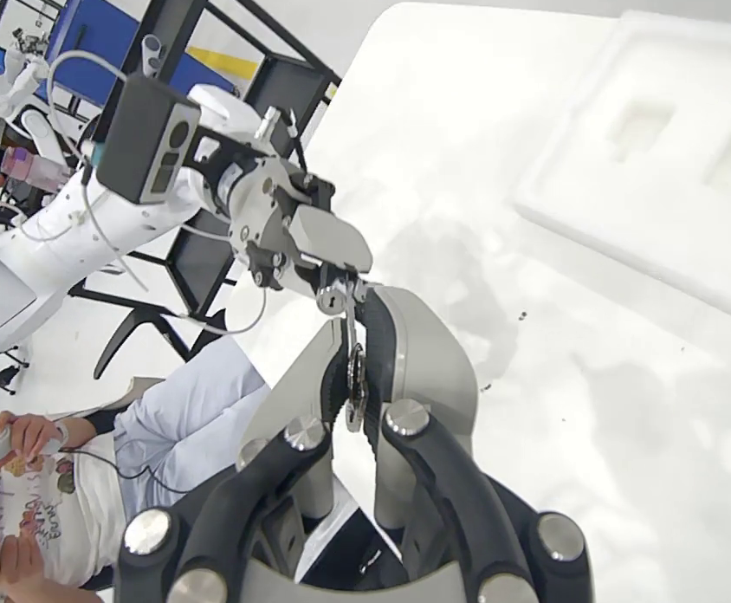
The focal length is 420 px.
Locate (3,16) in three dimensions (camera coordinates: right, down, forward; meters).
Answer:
(-3.306, -2.605, 3.552)

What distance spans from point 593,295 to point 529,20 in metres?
0.342

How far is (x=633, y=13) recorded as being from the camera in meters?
0.367

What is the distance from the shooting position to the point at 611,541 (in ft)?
1.072

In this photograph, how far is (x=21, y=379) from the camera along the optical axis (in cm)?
395.4

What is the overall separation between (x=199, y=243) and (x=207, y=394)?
634 millimetres

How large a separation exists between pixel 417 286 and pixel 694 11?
100.2 cm

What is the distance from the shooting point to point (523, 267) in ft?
1.412

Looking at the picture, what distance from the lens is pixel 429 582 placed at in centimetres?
6.0

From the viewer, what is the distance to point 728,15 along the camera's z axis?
0.825 meters

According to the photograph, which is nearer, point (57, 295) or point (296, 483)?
point (296, 483)

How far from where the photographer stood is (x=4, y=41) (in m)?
3.559

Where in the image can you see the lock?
(327,302)

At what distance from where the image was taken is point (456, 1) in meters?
1.327

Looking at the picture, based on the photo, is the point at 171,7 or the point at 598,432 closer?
the point at 598,432

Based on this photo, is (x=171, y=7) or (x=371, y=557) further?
(x=171, y=7)

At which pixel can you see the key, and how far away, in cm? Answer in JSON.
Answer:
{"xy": [353, 363], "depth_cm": 11.5}

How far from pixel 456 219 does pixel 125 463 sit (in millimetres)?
788

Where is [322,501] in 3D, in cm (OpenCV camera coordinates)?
(-1.0, 4.3, 8.7)
